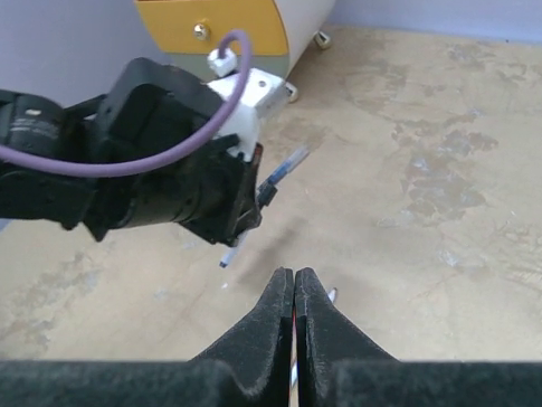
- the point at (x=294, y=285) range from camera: 0.126 meters
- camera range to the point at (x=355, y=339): 0.088 meters
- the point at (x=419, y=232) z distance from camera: 0.502 meters
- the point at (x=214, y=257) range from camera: 0.574 meters
